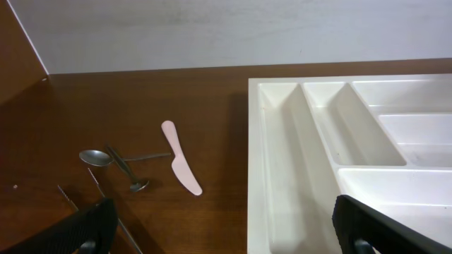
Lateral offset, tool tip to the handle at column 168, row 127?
About 103 millimeters to the left.

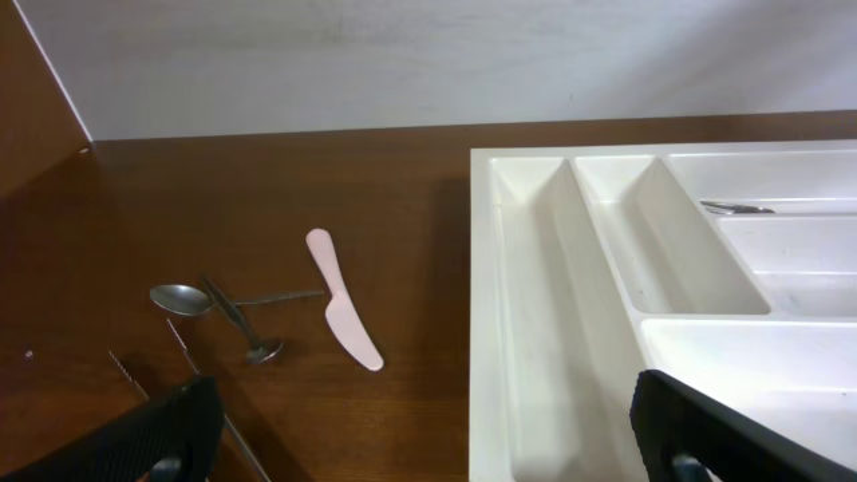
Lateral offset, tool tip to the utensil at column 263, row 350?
About 117 millimeters to the left.

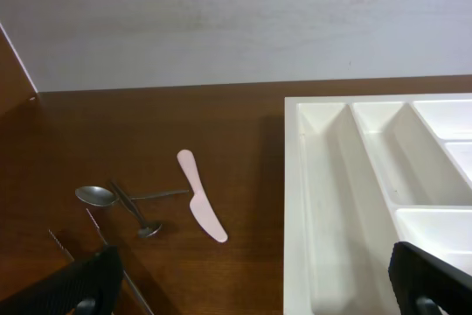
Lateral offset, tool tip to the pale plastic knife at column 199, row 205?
About 68 millimeters to the left.

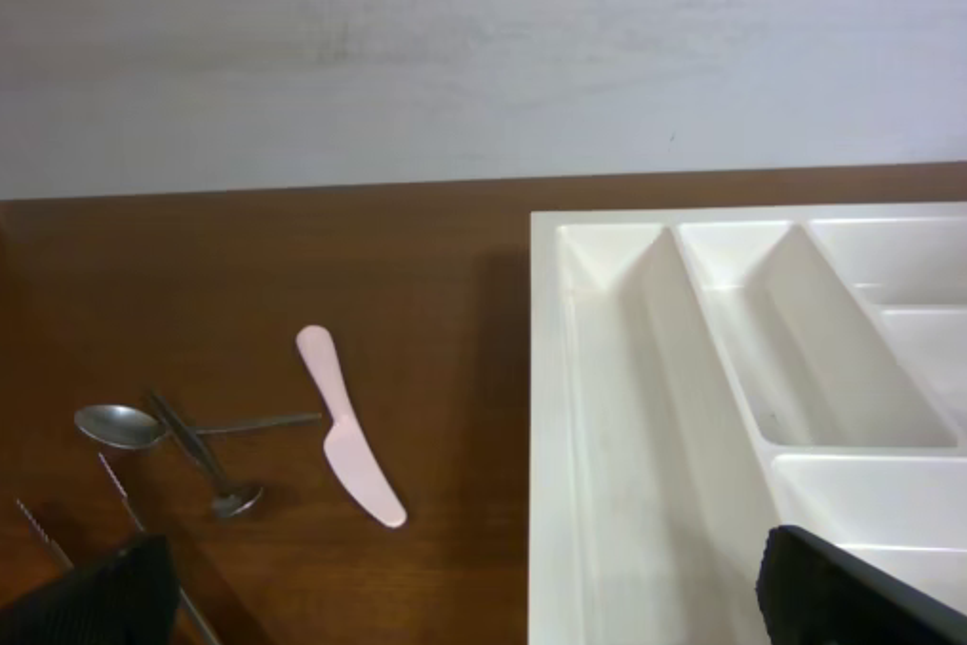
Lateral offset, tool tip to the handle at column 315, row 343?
About 103 millimeters to the left.

